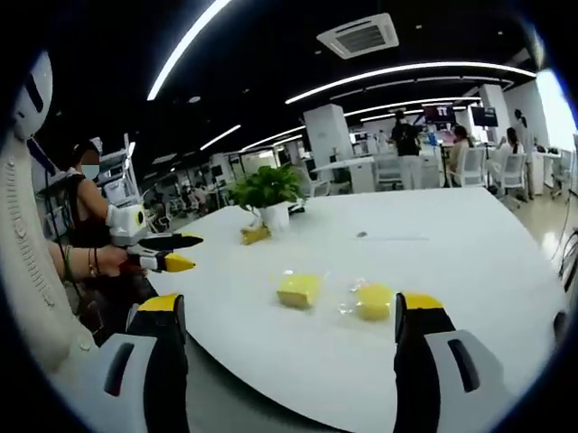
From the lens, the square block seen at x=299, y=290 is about 41.4cm away.
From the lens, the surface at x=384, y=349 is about 23.6cm away.
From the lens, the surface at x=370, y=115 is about 528.3cm away.
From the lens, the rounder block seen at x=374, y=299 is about 32.7cm away.
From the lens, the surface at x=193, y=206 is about 550.0cm away.
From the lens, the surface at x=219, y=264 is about 73.5cm away.
